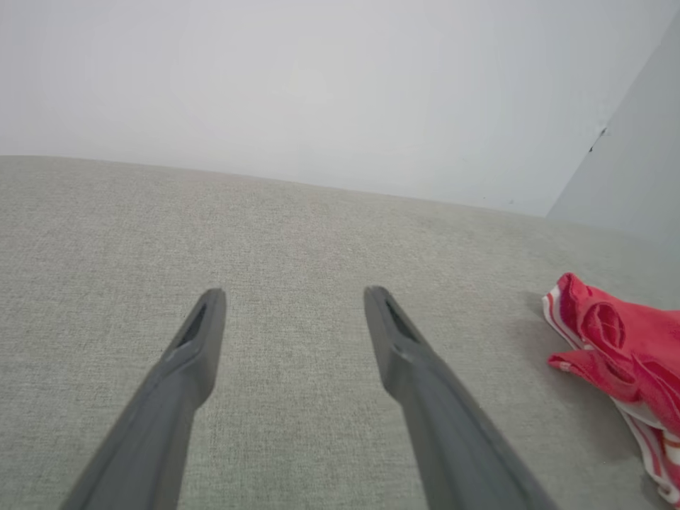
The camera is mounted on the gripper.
Operator: What distance is there between the garment at (x=652, y=367) and the point at (x=268, y=430), in mm? No need to be exact.
Robot: 244
Operator: i need the depth for the garment at (x=652, y=367)
Measure in mm. No need to be exact.
Robot: 241
Operator: Which is nearer to the camera, would you say: the point at (x=64, y=93) or the point at (x=616, y=333)?
Robot: point at (x=616, y=333)
Operator: Where along the depth axis is the point at (x=297, y=433), counting from the camera, in mm? No need to be exact.
Robot: 189
Operator: camera to the point at (x=379, y=163) distance pls
Measure in mm. No need to be exact.
Robot: 651
Operator: The point at (x=409, y=261) is how far from the camera, in mm? No need to be exact.
Robot: 339
